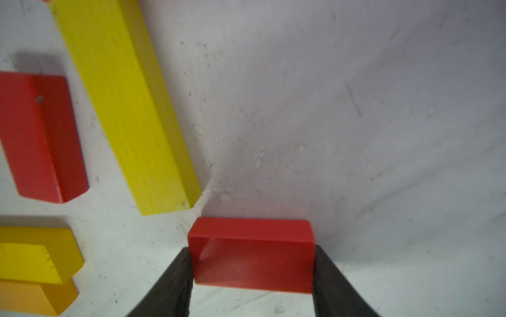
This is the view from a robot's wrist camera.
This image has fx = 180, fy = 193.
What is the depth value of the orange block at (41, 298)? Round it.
roughly 12 centimetres
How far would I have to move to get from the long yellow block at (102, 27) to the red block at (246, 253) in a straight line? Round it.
roughly 11 centimetres
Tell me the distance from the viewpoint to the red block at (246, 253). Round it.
roughly 9 centimetres
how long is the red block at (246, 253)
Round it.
roughly 6 centimetres
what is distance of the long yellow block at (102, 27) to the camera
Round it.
roughly 7 centimetres
